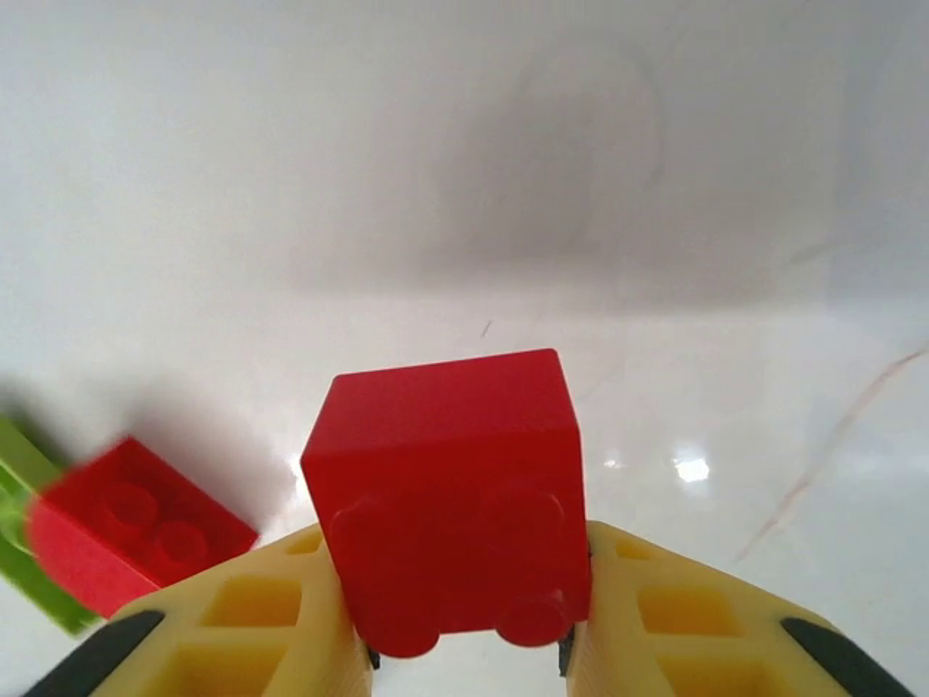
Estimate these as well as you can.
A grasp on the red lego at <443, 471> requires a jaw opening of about 0.032 meters.
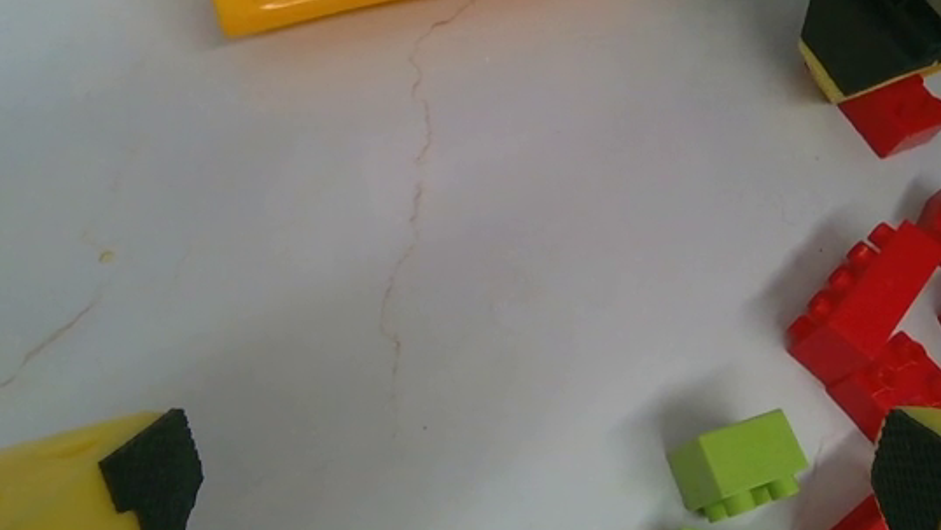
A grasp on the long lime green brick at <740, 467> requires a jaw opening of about 0.025 meters.
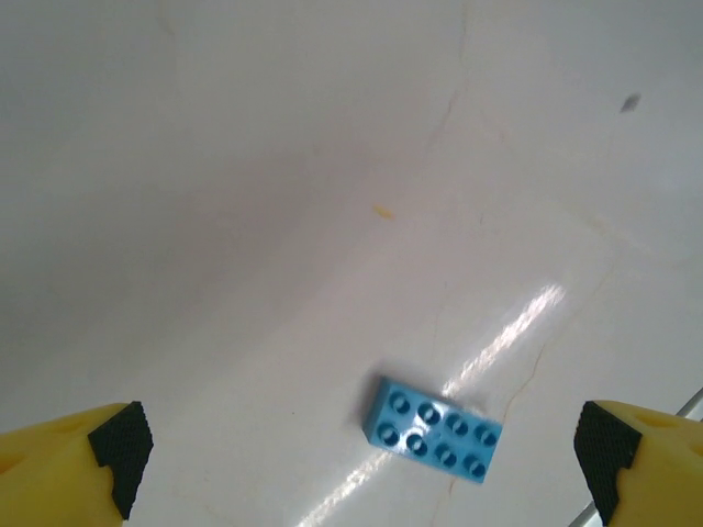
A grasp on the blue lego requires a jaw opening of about 0.031 meters.
